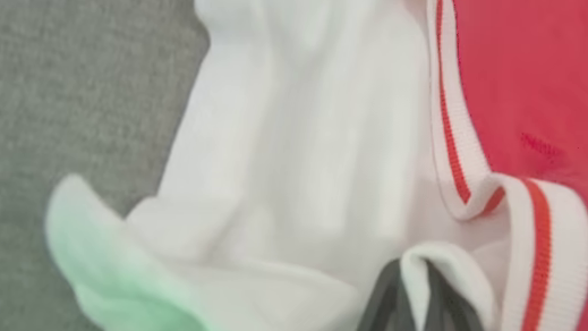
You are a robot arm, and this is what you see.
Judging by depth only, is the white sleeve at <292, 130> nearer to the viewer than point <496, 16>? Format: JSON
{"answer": true}
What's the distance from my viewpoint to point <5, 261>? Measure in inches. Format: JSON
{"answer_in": 4.7}
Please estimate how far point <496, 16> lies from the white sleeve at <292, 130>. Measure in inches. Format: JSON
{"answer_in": 3.3}
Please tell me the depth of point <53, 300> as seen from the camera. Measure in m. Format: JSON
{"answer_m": 0.120}
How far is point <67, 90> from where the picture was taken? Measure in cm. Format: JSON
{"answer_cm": 13.0}
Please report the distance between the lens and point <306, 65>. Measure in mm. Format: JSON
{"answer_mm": 125}
